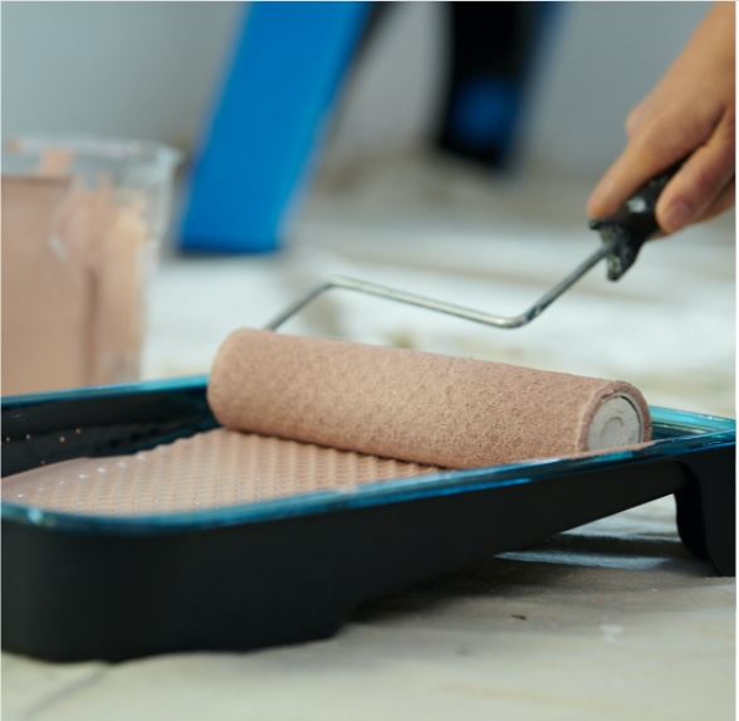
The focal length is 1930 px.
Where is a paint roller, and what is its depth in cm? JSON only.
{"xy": [435, 383], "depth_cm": 86.5}
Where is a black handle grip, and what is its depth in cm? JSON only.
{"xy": [632, 223], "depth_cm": 100.3}
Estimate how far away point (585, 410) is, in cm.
82.6
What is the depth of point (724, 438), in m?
0.848
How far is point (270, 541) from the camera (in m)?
0.739
